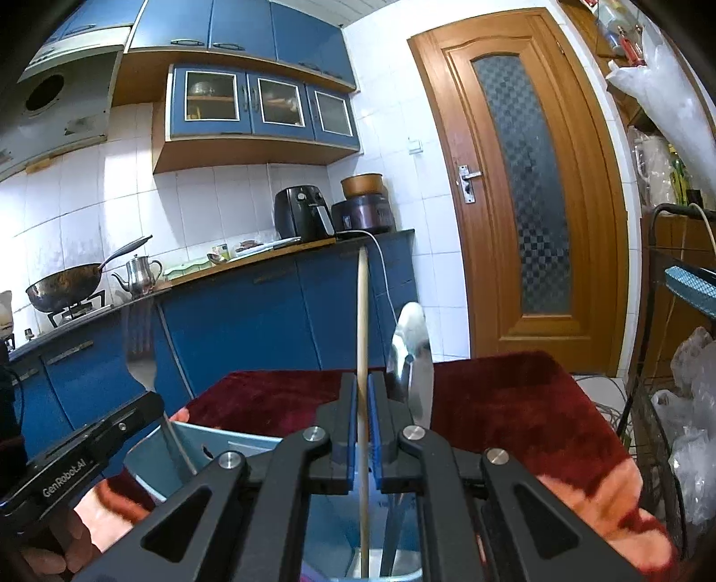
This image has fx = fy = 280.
Which would the camera see as farther away: the metal knife near [419, 372] or the light blue container near [152, 452]?
(1) the light blue container
(2) the metal knife
1
From this vantage point, how far off is point [299, 157]?
(1) 253 millimeters
(2) 758 millimeters
(3) 438 millimeters
(4) 1312 millimeters
4
Not the pixel distance, the real one: how far is the light blue container near [152, 452] from the metal knife near [419, 372]?
(1) 114 millimeters
(2) 193 millimeters
2
What distance is point [240, 227] from the camera at?
(1) 316 millimeters
(2) 1211 millimeters
(3) 161 millimeters
(4) 618 millimeters
2
Which is more close to camera, point [385, 269] or point [170, 400]?
(1) point [170, 400]
(2) point [385, 269]
1
